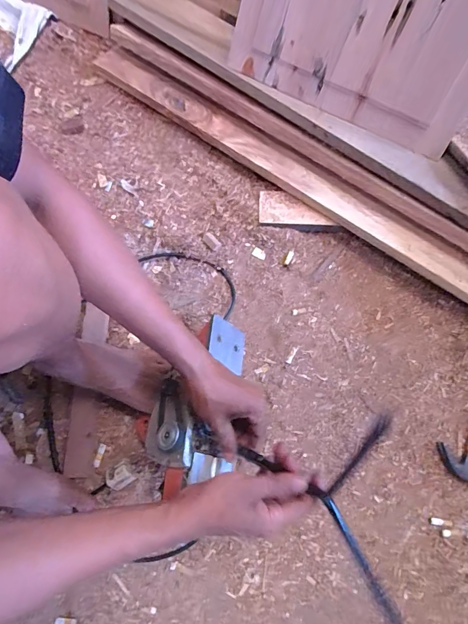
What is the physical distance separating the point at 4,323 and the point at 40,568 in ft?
0.710

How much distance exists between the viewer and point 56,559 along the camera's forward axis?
0.282 meters

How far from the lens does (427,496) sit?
564 mm

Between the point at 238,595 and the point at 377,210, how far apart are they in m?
0.664

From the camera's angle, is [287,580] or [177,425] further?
[287,580]

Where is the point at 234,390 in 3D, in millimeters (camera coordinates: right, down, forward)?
(1, 94, 424)

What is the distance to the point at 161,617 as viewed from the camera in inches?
20.22

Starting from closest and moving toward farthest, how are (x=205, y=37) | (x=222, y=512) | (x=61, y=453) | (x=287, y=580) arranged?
(x=222, y=512) < (x=287, y=580) < (x=61, y=453) < (x=205, y=37)

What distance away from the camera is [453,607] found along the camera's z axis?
20.22 inches

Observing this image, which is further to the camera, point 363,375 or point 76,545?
point 363,375

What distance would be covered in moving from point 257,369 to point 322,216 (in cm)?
29.8

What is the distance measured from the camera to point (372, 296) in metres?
0.678

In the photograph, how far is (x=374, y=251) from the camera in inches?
27.57

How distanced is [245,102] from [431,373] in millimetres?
592

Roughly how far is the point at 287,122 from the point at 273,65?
9.9 cm

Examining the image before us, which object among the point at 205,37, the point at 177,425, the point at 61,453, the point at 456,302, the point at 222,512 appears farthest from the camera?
the point at 205,37

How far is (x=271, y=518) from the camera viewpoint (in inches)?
13.55

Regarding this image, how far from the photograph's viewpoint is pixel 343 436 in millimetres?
594

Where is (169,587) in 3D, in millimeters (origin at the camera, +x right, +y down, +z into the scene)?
(-95, 415, 526)

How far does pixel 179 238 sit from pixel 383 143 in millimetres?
388

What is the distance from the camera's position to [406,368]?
63.4 centimetres

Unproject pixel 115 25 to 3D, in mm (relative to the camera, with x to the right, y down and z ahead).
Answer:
(-231, -558, 806)

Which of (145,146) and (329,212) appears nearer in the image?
(329,212)
